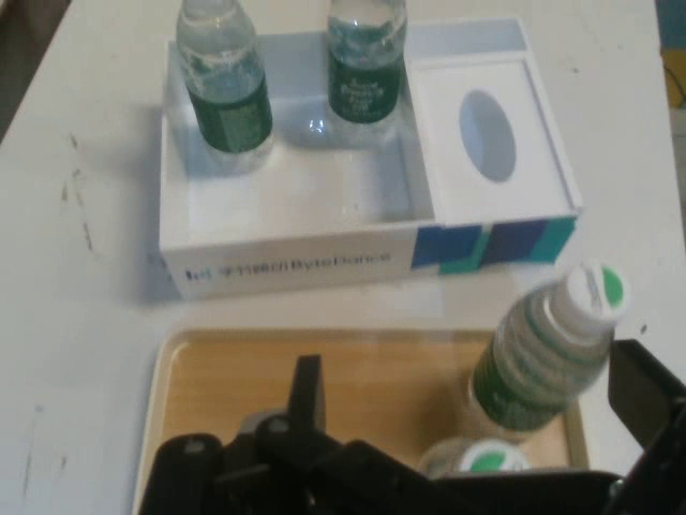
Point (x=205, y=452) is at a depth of 5 inches.
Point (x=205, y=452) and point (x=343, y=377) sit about 15 inches from each other.
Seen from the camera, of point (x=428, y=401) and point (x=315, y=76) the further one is point (x=315, y=76).
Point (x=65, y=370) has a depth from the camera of 19 inches.
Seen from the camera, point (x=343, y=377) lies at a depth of 19 inches.
